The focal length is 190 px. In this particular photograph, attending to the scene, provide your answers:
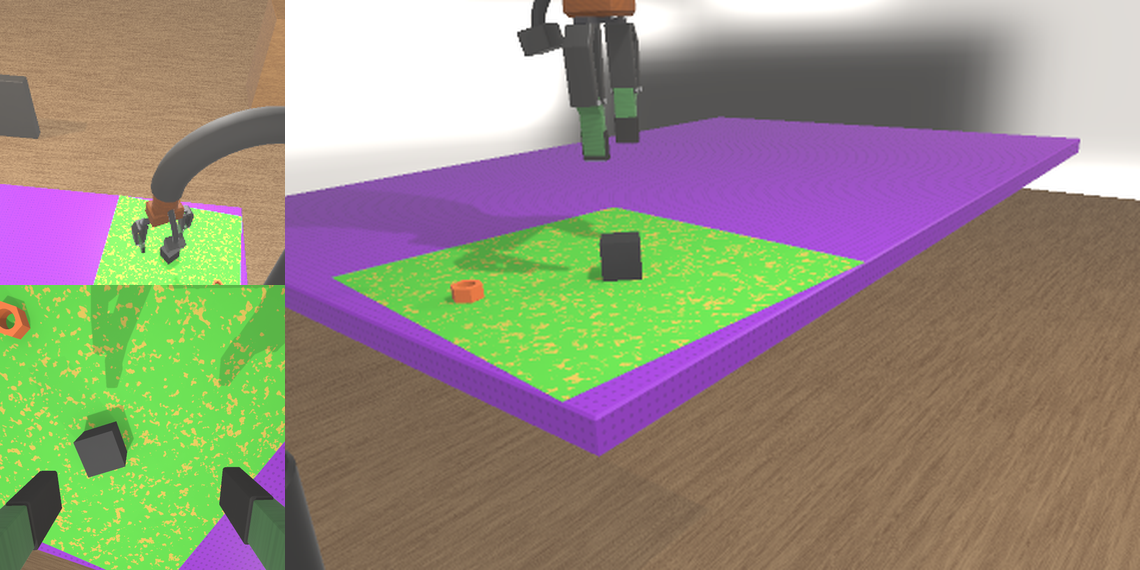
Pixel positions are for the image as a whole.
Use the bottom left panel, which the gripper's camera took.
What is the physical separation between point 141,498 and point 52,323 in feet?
0.701

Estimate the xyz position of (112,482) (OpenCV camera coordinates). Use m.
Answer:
(-0.037, 0.067, 0.230)

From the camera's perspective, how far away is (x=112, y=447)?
179 mm

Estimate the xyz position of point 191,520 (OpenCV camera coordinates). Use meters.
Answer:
(0.064, 0.120, 0.248)

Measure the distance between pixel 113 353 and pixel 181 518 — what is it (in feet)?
0.706

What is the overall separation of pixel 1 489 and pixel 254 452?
1.001ft

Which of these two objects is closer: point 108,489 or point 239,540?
point 108,489

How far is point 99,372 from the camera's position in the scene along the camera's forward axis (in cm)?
19.7

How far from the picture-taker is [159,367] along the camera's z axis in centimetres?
19.7

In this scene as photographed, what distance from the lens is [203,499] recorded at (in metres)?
0.240

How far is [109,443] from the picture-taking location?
0.582ft

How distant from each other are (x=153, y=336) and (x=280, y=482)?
9.08 inches

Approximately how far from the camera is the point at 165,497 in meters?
0.238

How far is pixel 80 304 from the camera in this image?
0.593 feet

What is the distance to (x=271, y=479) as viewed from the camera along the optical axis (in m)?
0.236

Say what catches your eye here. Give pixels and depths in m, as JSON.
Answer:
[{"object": "nut", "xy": [20, 321], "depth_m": 0.171}, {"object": "cube", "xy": [101, 449], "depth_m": 0.179}]

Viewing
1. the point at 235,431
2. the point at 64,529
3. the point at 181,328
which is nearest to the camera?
the point at 181,328

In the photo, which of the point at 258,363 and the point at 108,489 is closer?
the point at 258,363
